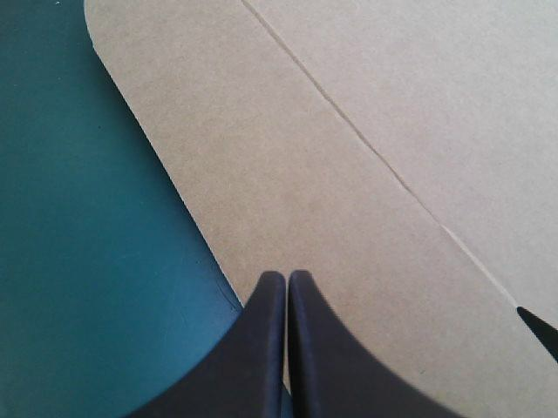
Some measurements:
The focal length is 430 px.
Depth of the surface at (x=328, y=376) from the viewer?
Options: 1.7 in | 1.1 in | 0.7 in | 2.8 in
2.8 in

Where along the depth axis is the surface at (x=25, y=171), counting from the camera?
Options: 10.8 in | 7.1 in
10.8 in

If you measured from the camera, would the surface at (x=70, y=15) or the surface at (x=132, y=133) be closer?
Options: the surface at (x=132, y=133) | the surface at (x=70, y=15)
the surface at (x=132, y=133)

